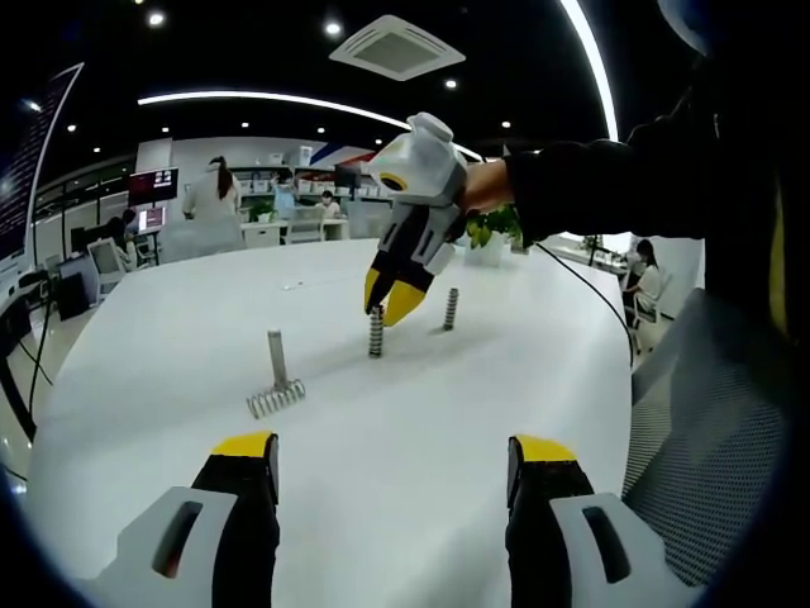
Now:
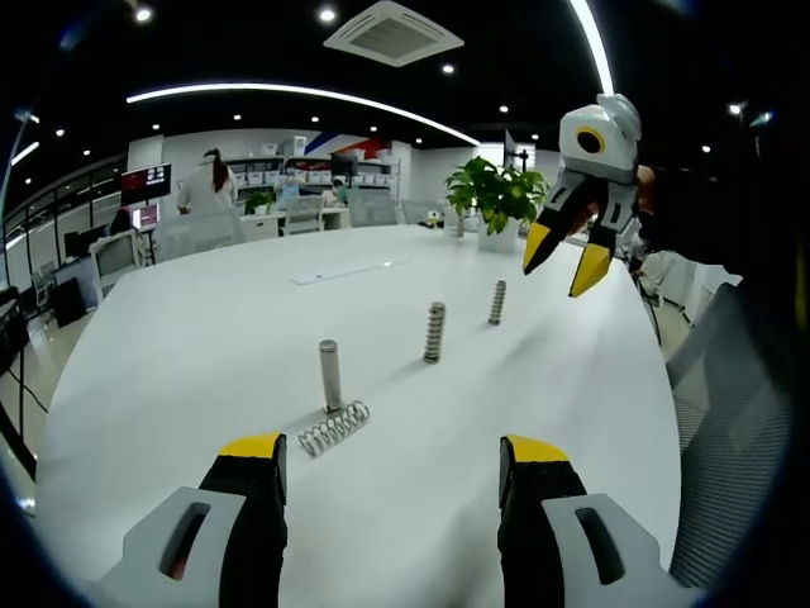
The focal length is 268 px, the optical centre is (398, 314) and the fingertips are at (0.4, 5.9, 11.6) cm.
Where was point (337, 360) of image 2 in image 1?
[281, 345]
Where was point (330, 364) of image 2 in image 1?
[276, 347]
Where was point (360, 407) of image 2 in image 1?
[299, 385]
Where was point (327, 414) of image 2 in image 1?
[273, 388]
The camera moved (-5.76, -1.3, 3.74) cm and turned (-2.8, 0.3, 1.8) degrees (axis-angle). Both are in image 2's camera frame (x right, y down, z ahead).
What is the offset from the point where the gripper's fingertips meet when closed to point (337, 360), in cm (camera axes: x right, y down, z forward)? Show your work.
Same point in image 1: (281, 345)
Lens distortion: too large to triangulate
Estimated depth ~ 16.8 cm
Right of the camera ~ -4.0 cm
Down from the camera ~ 2.9 cm
From the fingertips = (right, down, depth) - fingertips = (-4.0, 2.9, 16.8) - (0.4, 5.9, 11.6) = (-4.4, -3.0, 5.2) cm
Between the fingers? no
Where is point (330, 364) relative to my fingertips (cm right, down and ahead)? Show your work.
Same point in image 1: (276, 347)
Lens distortion: too large to triangulate
Estimated depth ~ 16.5 cm
Right of the camera = (x - centre x) * depth / focal length = (330 - 398) * 16.5 / 268 = -4.2 cm
Down from the camera = (y - centre y) * depth / focal length = (364 - 314) * 16.5 / 268 = 3.1 cm
From the fingertips = (right, down, depth) - fingertips = (-4.2, 3.1, 16.5) - (0.4, 5.9, 11.6) = (-4.6, -2.8, 4.9) cm
Between the fingers? no
